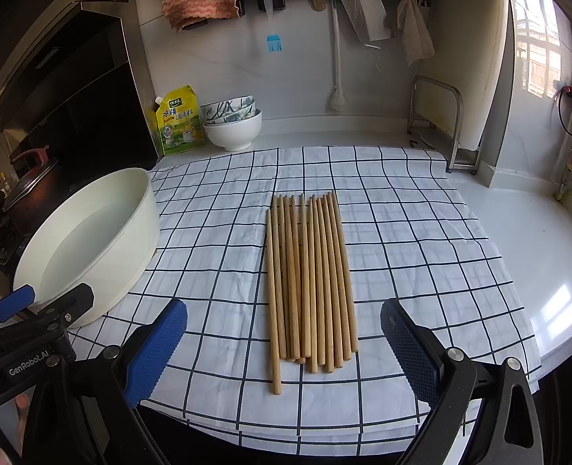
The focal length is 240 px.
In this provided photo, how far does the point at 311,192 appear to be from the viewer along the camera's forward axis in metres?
0.361

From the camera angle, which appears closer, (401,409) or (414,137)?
(401,409)

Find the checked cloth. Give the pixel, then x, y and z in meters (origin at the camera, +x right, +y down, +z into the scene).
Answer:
(400, 247), at (0.135, 0.017, 0.262)

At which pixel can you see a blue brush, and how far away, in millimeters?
[273, 43], 388 millimeters

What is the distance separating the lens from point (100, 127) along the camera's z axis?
1.562ft

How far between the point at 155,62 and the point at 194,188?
1.357 ft

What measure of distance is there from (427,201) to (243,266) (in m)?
0.280

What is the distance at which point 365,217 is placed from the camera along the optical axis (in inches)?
12.13

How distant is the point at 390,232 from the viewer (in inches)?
11.14

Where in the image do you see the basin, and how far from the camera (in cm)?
(99, 242), 29.0 cm

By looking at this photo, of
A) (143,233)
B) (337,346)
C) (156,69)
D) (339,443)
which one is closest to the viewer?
(339,443)

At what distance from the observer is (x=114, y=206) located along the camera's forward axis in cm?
36.3

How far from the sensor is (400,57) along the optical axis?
0.415 meters

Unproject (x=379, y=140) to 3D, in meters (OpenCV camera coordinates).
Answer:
(0.221, -0.219, 0.509)

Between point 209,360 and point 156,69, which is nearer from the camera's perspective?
point 209,360

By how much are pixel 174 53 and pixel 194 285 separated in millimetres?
577

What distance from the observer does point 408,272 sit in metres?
0.234

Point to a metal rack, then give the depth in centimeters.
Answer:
[443,121], 37.1 centimeters

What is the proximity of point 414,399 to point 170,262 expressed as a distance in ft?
0.997

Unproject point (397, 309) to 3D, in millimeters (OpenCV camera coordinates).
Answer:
(47, 32, 91)

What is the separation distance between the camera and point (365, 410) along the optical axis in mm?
140
